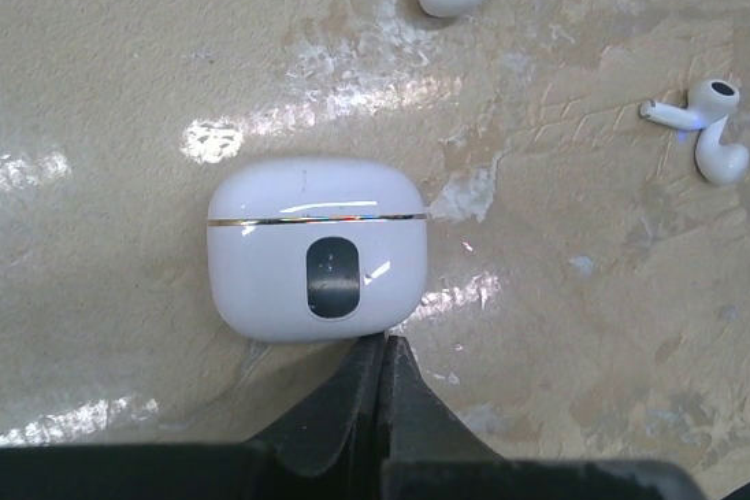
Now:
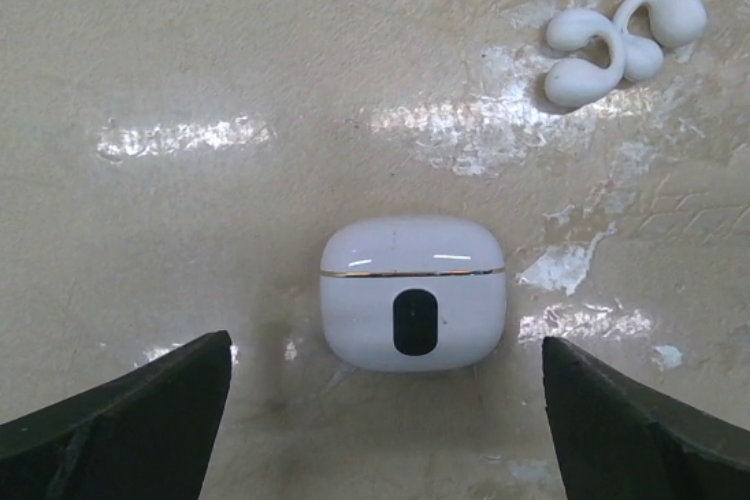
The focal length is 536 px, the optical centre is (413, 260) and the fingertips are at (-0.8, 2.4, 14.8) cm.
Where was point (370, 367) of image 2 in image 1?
[281, 340]
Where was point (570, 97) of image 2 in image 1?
[449, 2]
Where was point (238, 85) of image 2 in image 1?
[37, 19]
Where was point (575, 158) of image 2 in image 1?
[460, 75]
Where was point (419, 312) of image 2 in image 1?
[337, 265]
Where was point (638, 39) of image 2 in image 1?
out of view
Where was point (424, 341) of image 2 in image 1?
[345, 300]
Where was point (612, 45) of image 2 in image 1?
out of view
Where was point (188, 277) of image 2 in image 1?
[13, 284]
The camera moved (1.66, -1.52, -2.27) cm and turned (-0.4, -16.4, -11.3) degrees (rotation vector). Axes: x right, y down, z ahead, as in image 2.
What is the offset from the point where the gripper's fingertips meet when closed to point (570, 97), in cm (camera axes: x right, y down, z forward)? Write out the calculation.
Match in image 1: (449, 2)
Lens distortion: small
Corrected for the turn = (449, 2) rotated by (0.4, 16.4, 11.3) degrees = (666, 6)
Disparity in x = 666 - 570 = 96 px
Pixels from centre = 666 - 413 = 253 px
Depth = (focal length * move right - pixels from centre * move ahead) / disparity = (536 * 1.66 - 253 * (-2.27)) / 96 = (889.76 - (-574.31)) / 96 = 1464.07 / 96 = 15.3 cm
Right of the camera = (x - centre x) * depth / focal length = (570 - 413) * 15.3 / 536 = 4.5 cm
Down from the camera = (y - centre y) * depth / focal length = (97 - 260) * 15.3 / 536 = -4.7 cm
Offset = (right, down, depth) - fingertips = (4.5, -4.7, 15.3) - (-0.8, 2.4, 14.8) = (5.3, -7.1, 0.5) cm
Would closing now pinch that exact spot? no
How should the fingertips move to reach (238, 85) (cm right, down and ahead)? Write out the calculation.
Match in image 1: (37, 19)
Lens distortion: small
Corrected for the turn = (37, 19) rotated by (0.4, 16.4, 11.3) degrees = (276, -1)
Disparity in y = -1 - 85 = -86 px
Pixels from centre = -1 - 260 = -261 px
Depth = (focal length * move down - pixels from centre * move ahead) / disparity = (536 * (-1.52) - (-261) * (-2.27)) / (-86) = (-814.72 - 592.47) / (-86) = -1407.19 / (-86) = 16.4 cm
Right of the camera = (x - centre x) * depth / focal length = (238 - 413) * 16.4 / 536 = -5.4 cm
Down from the camera = (y - centre y) * depth / focal length = (85 - 260) * 16.4 / 536 = -5.4 cm
Offset = (right, down, depth) - fingertips = (-5.4, -5.4, 16.4) - (-0.8, 2.4, 14.8) = (-4.6, -7.8, 1.6) cm
Would closing now pinch that exact spot? no
